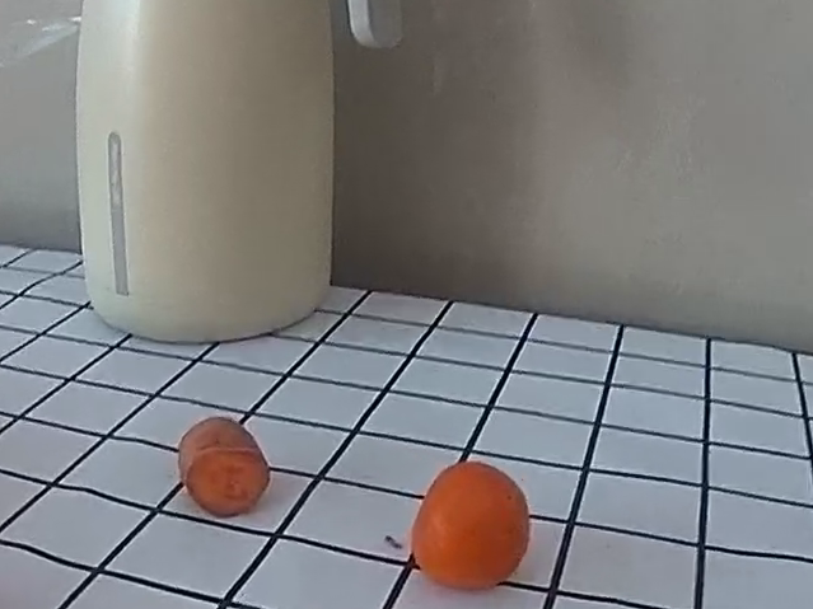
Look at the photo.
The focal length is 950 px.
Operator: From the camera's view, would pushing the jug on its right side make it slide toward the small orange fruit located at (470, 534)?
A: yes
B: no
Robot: B
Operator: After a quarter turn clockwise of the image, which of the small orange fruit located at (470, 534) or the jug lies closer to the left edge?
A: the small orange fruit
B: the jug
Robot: A
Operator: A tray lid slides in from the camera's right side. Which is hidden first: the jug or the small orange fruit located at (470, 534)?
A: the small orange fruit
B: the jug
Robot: A
